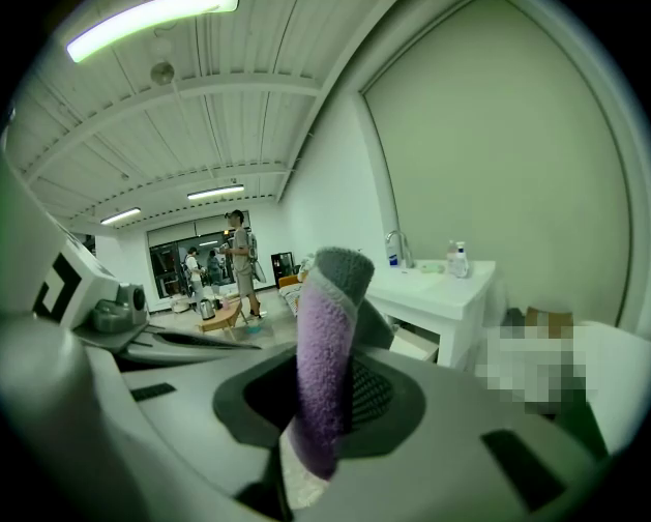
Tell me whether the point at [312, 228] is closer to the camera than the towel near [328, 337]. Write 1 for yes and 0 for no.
0
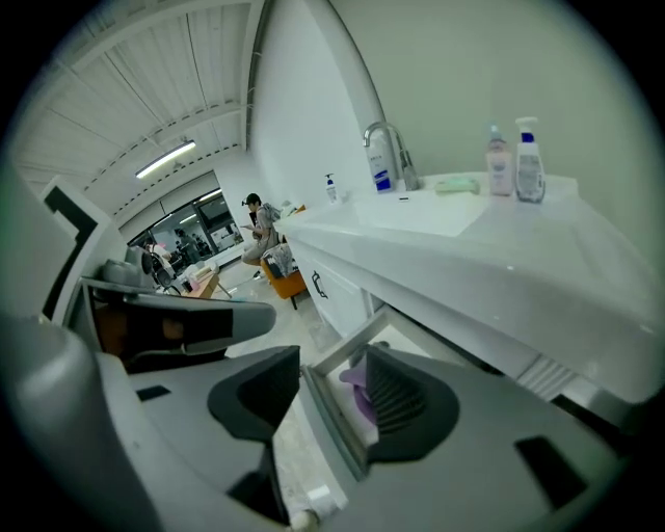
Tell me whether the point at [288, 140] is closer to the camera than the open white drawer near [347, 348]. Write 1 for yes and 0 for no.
0
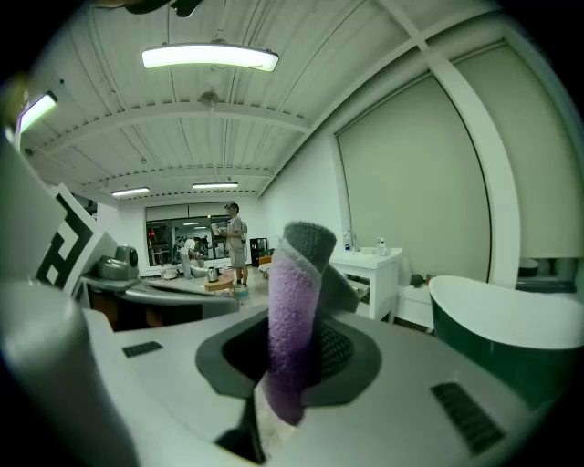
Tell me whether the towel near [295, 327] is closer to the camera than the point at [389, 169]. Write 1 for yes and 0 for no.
1
